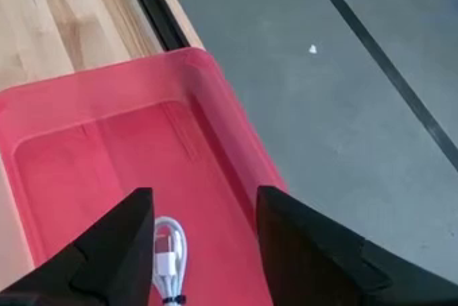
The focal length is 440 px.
> How far is the pink tray at (123, 127) displaced sideways from the gripper fingers? Answer in a sentence.
The left-right offset of the pink tray at (123, 127) with respect to the end effector is 5.1 cm left.
> How far forward of the tool tip is the pink tray at (123, 127), along the tool axis? Answer in a sentence.
The forward offset of the pink tray at (123, 127) from the gripper's fingertips along the gripper's axis is 28.1 cm.
